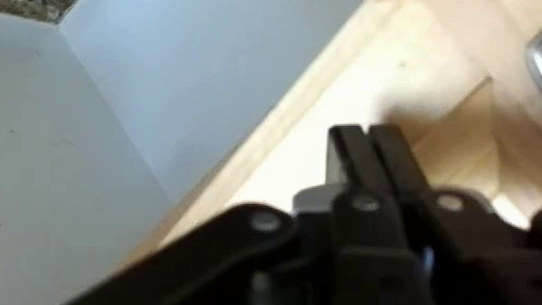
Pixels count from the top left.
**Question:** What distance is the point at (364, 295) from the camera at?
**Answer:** 9.6 cm

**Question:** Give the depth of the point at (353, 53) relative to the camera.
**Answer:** 19.2 cm

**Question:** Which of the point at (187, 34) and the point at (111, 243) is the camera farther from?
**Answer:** the point at (187, 34)

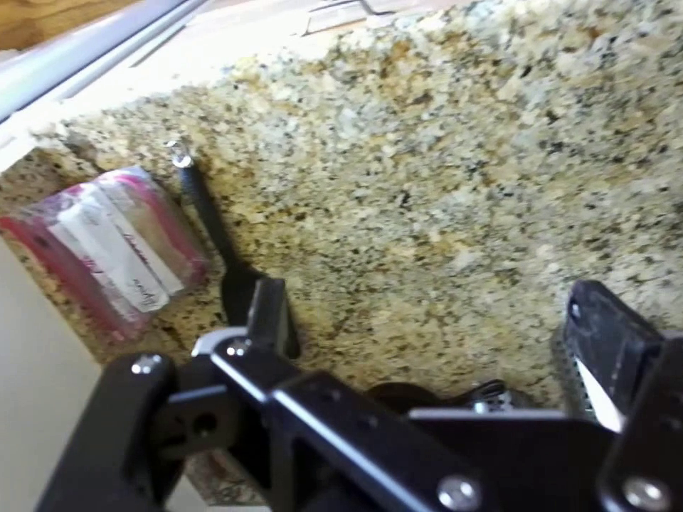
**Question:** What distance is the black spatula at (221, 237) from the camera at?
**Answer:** 63.7 cm

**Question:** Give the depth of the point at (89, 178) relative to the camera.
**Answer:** 62.0 cm

